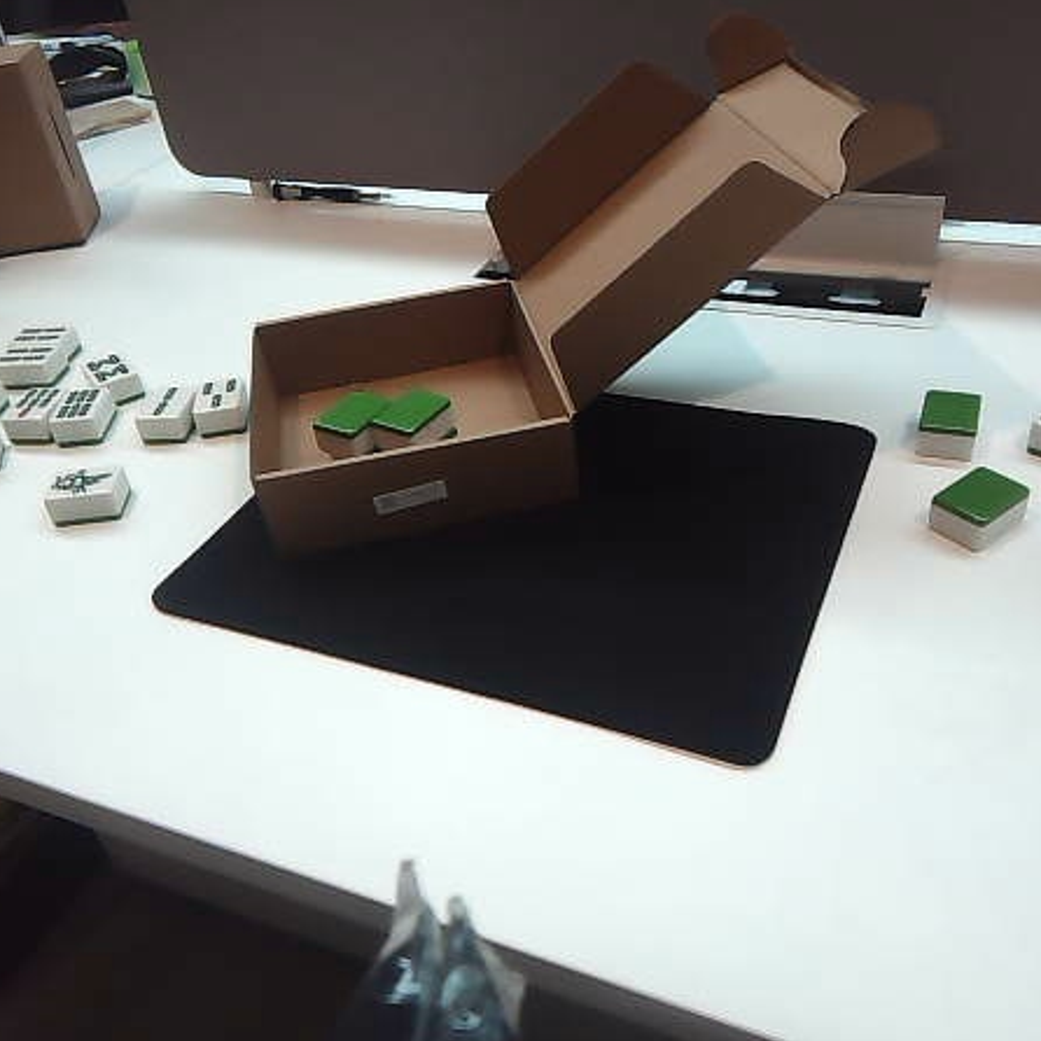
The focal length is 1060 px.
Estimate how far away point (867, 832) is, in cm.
44.9
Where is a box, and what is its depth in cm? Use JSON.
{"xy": [666, 185], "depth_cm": 69.4}
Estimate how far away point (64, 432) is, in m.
0.76
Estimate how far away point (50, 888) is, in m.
1.32
